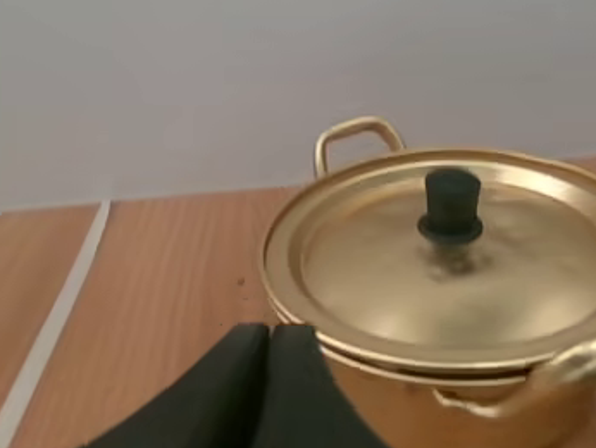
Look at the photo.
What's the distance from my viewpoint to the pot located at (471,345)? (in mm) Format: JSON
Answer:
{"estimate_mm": 230}
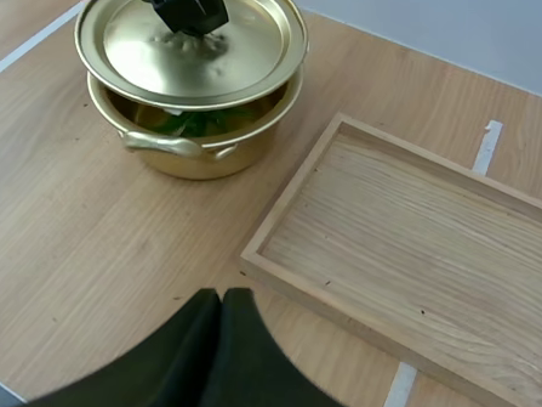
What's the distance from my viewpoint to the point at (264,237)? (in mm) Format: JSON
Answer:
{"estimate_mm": 335}
